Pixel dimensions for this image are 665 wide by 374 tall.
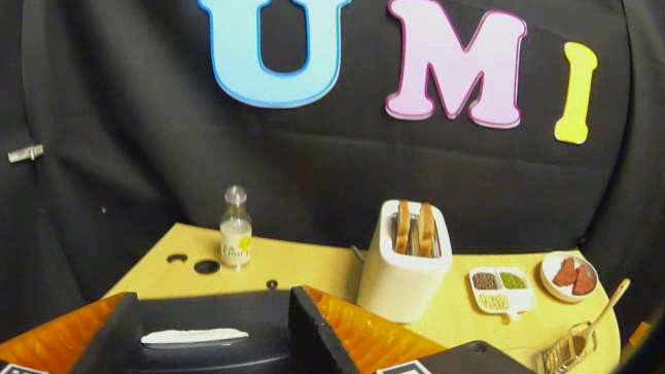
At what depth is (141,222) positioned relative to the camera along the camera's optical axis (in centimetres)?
78.2

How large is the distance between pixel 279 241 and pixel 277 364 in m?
0.65

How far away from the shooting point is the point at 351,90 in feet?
2.31

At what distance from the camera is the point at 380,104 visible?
0.72 m

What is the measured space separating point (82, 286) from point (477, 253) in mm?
1188

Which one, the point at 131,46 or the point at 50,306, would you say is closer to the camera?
the point at 131,46

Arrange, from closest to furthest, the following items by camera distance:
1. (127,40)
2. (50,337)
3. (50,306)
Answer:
(50,337)
(127,40)
(50,306)

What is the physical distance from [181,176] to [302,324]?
0.70 m

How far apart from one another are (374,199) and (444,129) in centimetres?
24.8

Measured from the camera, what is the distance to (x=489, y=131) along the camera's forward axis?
71.4 cm

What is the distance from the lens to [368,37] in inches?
25.92

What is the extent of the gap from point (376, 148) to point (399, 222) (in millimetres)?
258

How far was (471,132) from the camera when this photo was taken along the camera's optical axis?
715mm

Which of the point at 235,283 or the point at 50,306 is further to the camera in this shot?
the point at 50,306

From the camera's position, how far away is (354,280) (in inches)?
26.03

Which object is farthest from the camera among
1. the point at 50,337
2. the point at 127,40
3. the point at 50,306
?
the point at 50,306

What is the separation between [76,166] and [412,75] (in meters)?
0.89

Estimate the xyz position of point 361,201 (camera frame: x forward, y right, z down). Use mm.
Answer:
(802, 73, 40)

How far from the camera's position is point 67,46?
21.96 inches

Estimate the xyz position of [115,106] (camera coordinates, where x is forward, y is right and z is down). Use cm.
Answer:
(64.3, -51.3, -22.0)

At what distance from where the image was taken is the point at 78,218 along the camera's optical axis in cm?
72.2

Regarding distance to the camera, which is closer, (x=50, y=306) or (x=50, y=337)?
(x=50, y=337)

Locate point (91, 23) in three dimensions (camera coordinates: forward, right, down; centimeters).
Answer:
(54.2, -55.3, -45.9)
